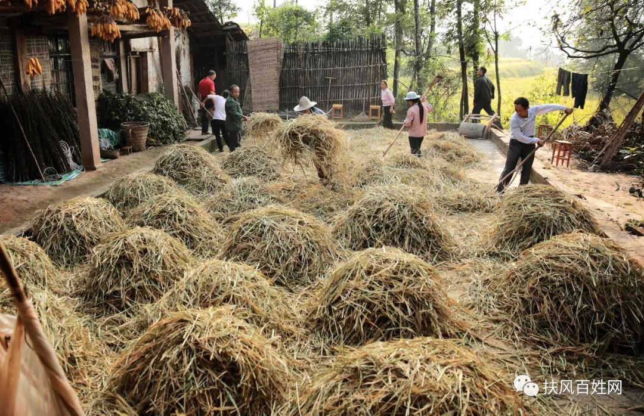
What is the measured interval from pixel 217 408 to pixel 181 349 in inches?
13.9

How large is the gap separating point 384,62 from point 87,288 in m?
13.2

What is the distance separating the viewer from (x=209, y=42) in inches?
656

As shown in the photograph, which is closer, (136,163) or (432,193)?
(432,193)

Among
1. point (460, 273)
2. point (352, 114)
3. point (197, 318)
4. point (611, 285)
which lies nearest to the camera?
point (197, 318)

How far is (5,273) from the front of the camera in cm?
114

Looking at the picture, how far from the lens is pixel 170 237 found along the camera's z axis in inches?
170

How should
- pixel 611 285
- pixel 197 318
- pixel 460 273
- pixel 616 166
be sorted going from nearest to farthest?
pixel 197 318, pixel 611 285, pixel 460 273, pixel 616 166

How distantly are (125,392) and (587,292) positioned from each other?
125 inches

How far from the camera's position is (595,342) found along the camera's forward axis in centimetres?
337

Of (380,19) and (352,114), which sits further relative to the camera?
(380,19)

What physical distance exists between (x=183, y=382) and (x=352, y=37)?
1666 cm

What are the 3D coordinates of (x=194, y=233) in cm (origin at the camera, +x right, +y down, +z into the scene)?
(-134, 27, 512)

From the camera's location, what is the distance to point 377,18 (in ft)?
65.5

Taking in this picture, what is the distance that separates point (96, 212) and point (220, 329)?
3.06 meters

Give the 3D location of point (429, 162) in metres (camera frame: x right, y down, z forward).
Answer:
(1.83, -0.78, 8.29)

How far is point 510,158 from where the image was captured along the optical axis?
23.4 ft

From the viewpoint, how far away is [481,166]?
928 centimetres

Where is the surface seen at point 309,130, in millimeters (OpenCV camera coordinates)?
(-162, -1030, 6422)

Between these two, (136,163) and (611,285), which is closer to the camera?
(611,285)

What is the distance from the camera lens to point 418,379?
206 centimetres

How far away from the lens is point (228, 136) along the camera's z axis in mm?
10125

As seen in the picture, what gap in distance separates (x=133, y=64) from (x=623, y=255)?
1151 centimetres
